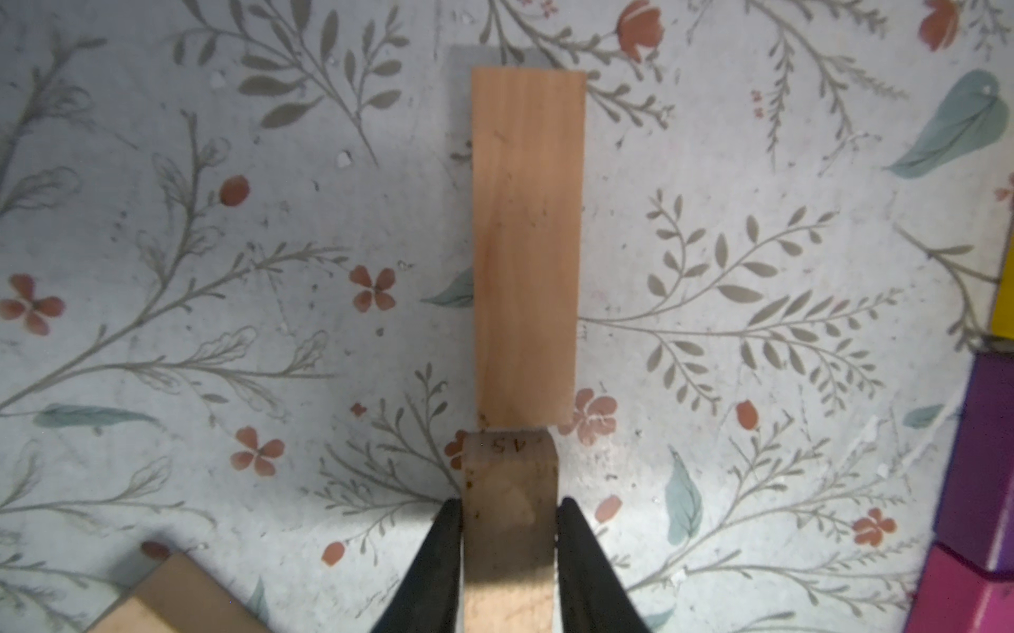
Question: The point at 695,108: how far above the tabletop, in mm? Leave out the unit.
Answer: 0

